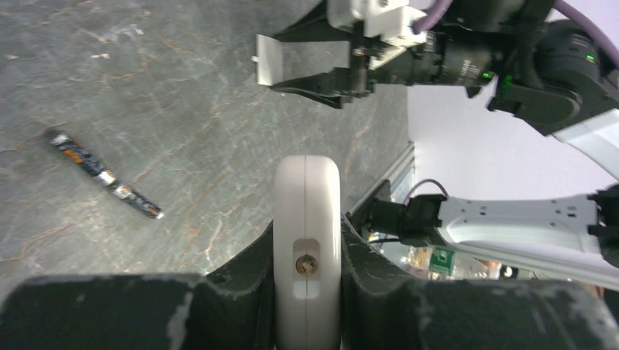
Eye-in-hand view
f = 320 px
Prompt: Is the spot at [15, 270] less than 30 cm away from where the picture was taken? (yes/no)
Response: yes

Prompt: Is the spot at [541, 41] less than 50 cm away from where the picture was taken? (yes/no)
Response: yes

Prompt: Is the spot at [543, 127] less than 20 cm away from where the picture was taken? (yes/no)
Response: no

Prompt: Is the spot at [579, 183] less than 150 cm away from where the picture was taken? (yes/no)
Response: yes

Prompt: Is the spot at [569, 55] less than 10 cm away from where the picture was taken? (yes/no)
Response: no

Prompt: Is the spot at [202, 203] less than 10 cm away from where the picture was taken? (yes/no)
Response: no

